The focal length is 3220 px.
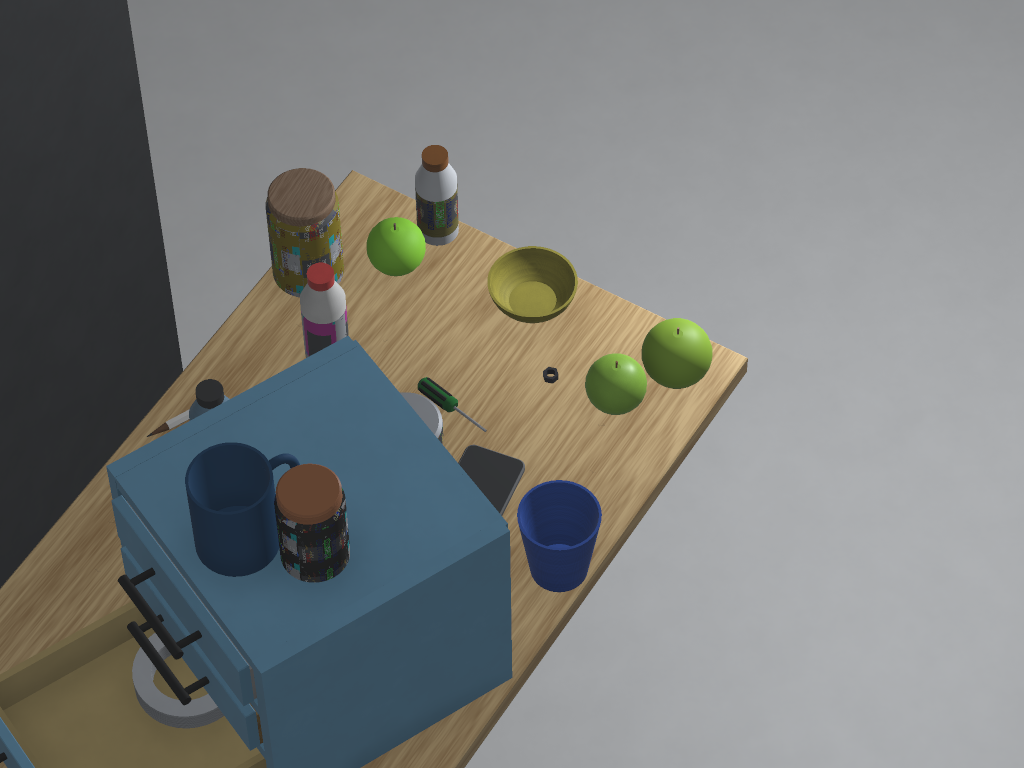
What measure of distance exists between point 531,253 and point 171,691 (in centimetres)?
68.6

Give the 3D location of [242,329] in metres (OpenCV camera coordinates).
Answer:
(-0.306, -0.062, 3.661)

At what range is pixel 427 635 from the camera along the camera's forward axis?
10.531 feet

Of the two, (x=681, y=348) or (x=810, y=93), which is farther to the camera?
(x=810, y=93)

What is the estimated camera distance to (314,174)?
3608 mm

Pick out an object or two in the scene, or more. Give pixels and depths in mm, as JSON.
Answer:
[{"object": "bowl", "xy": [532, 284], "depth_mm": 3691}, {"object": "screwdriver", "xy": [442, 398], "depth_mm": 3578}]

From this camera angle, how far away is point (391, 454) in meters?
3.218

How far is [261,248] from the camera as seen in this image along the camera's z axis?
476.5 centimetres

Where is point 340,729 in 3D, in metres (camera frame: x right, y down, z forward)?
(-0.172, 0.347, 3.238)

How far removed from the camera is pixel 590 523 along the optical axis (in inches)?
134.75

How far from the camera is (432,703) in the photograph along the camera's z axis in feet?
10.884

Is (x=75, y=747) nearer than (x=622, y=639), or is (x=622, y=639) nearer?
(x=75, y=747)

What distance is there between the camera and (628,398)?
11.626 feet

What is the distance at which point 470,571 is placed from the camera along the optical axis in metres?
3.171

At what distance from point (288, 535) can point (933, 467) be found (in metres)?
1.661

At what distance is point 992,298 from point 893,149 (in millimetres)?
312

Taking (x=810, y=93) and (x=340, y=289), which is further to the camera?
(x=810, y=93)

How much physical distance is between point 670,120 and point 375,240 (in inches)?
52.12
